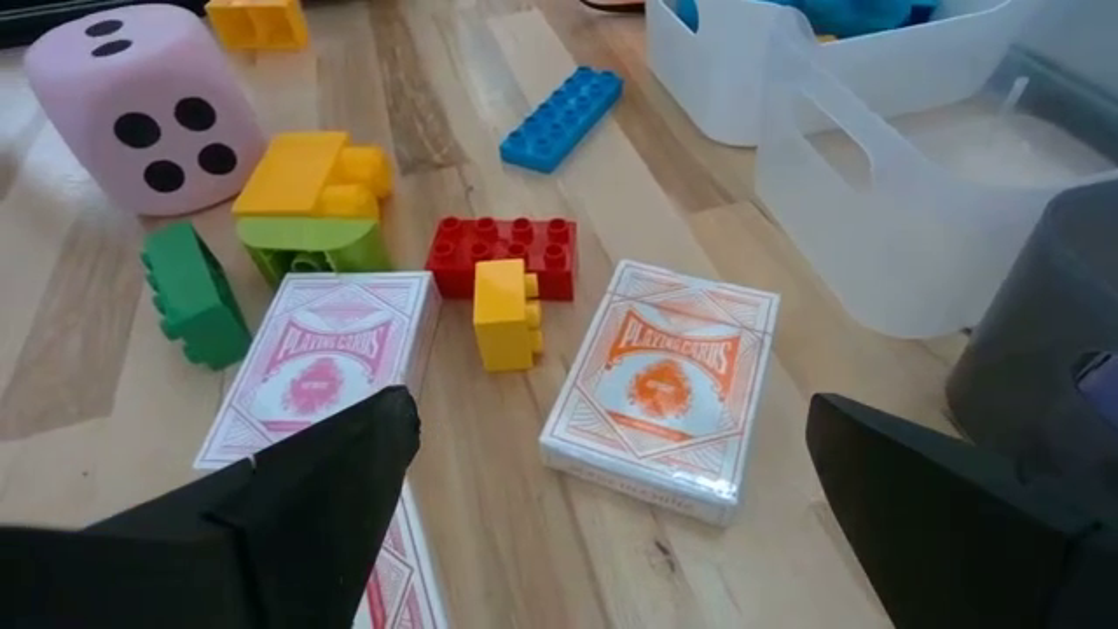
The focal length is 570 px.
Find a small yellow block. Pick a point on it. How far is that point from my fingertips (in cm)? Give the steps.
Where the fingertips would meet: pixel (615, 413), depth ~ 10.9 cm
Small yellow block: pixel (507, 289), depth ~ 21.6 cm
Forward = object depth - fingertip depth = 21.6 - 10.9 = 10.7 cm
Right of the fingertips ~ -3.0 cm
Down from the fingertips ~ -2.9 cm
Straight-line distance = sqrt(forward**2 + right**2 + down**2) = sqrt(10.7**2 + (-3.0)**2 + (-2.9)**2) = 11.5 cm
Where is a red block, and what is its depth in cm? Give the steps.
Position in the image: (472, 241)
Edge pixels: (428, 256), (575, 259)
Size in pixels = sqrt((575 - 428)**2 + (259 - 256)**2) = 147 px
True size ~ 6.3 cm
Depth = focal length * true size / size in pixels = 570 * 6.3 / 147 = 24.4 cm
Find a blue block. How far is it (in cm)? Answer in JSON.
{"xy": [542, 140], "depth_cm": 31.3}
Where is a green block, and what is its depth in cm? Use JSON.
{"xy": [196, 304], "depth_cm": 21.9}
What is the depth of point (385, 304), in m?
0.231
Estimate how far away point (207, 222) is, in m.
0.301
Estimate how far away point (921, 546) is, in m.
0.078
